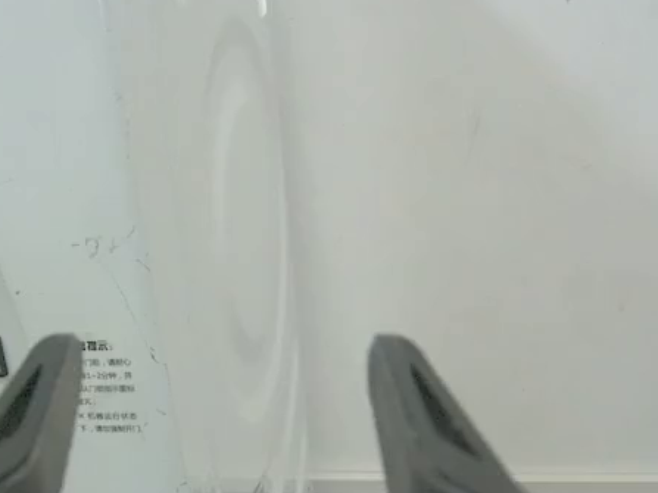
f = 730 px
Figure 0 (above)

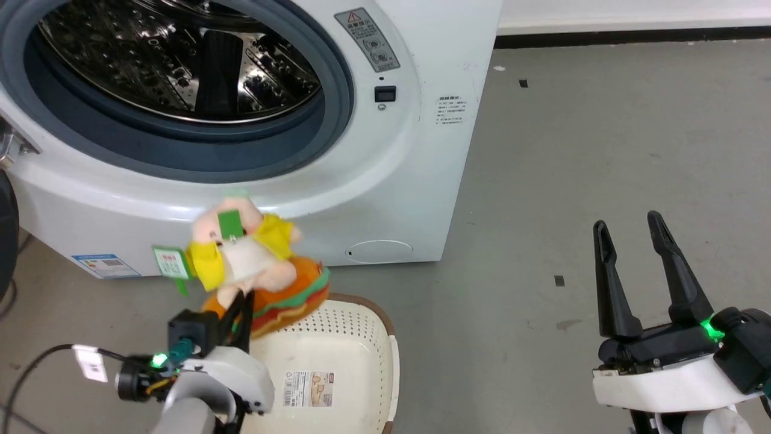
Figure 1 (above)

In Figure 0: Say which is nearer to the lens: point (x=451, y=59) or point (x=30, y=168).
Point (x=30, y=168)
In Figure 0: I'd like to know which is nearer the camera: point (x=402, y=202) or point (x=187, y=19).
Point (x=187, y=19)
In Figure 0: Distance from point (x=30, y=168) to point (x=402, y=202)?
Around 56.6 cm
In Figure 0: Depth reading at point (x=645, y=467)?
Around 87.0 cm
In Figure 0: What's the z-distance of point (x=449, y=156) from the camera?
Around 79.7 cm
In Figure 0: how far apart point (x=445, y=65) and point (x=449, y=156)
Around 9.1 cm
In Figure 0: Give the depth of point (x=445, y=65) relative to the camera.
Around 77.4 cm
